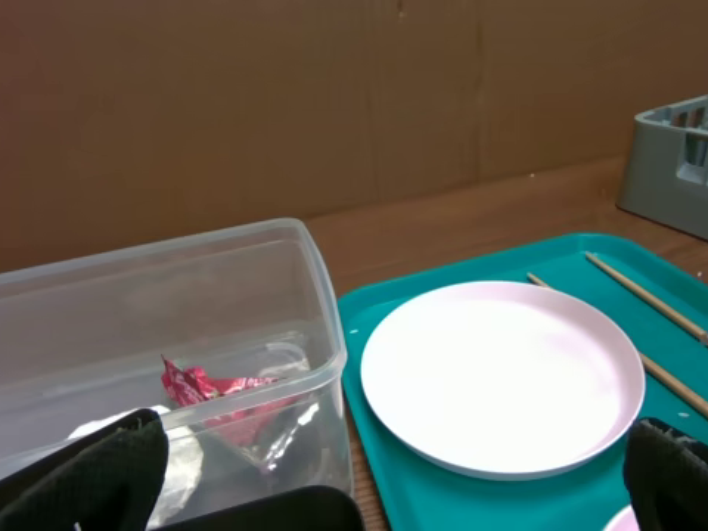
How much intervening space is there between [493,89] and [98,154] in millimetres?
468

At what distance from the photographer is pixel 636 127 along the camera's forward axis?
0.493m

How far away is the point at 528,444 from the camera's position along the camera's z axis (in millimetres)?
277

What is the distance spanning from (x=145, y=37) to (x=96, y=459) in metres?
0.519

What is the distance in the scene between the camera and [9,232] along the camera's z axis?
55.4 cm

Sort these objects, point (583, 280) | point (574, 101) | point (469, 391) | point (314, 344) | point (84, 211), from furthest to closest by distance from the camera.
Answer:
1. point (574, 101)
2. point (84, 211)
3. point (583, 280)
4. point (314, 344)
5. point (469, 391)

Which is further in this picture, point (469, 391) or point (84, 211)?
point (84, 211)

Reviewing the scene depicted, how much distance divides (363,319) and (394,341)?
0.059 metres

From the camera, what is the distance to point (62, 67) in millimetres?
493

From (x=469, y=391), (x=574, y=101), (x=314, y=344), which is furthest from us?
(x=574, y=101)

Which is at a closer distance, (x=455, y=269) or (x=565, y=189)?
(x=455, y=269)

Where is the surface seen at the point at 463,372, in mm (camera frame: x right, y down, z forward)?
(79, 77, 336)

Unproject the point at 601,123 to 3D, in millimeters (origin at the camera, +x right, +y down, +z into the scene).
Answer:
(356, -205, 658)

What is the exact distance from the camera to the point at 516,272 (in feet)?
1.454

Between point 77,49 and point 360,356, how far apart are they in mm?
408

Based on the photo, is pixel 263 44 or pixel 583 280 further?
pixel 263 44

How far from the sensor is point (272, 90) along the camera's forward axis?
54.3 cm

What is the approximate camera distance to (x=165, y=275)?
1.179ft

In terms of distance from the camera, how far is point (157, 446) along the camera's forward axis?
3.75 inches

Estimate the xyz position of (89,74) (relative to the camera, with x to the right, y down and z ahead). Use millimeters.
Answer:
(-263, -191, 501)

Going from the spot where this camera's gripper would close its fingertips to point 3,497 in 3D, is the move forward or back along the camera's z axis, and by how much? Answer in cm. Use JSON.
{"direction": "back", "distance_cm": 3.0}

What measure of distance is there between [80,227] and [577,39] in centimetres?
64.9

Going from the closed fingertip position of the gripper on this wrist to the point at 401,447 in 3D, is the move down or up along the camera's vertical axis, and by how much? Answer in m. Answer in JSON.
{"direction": "down", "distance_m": 0.079}

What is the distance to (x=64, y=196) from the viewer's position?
1.803 feet

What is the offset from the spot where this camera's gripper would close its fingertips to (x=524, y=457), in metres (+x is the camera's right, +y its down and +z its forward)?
(0.092, 0.078, 0.175)

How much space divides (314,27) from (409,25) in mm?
108

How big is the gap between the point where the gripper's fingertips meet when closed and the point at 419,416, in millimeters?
226
